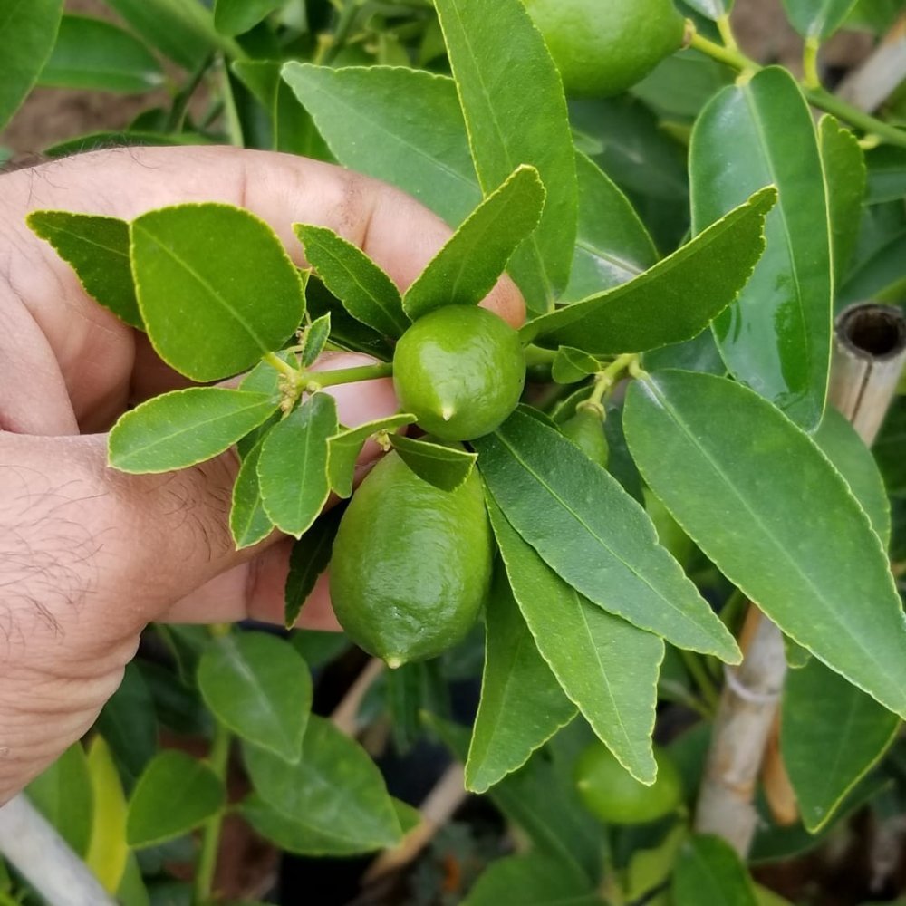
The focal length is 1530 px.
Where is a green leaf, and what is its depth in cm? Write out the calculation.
Pixel: (793, 235)
Endpoints: (752, 80), (801, 425)
Apparent size = sqrt((801 - 752)^2 + (425 - 80)^2) = 348 px
True size: about 7.9 cm
Depth = focal length * true size / apparent size = 1530 * 7.9 / 348 = 34.7 cm
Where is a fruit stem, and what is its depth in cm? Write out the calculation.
Pixel: (345, 375)
Endpoints: (304, 382), (392, 368)
Apparent size = sqrt((392 - 304)^2 + (382 - 368)^2) = 89 px
True size: about 1.8 cm
Depth = focal length * true size / apparent size = 1530 * 1.8 / 89 = 30.9 cm
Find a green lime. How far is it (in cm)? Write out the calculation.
Pixel: (409, 563)
Endpoints: (395, 666), (422, 479)
Apparent size = sqrt((422 - 395)^2 + (666 - 479)^2) = 189 px
True size: about 3.9 cm
Depth = focal length * true size / apparent size = 1530 * 3.9 / 189 = 31.6 cm
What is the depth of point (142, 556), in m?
0.341
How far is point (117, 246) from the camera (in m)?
0.292
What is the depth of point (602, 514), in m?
0.315
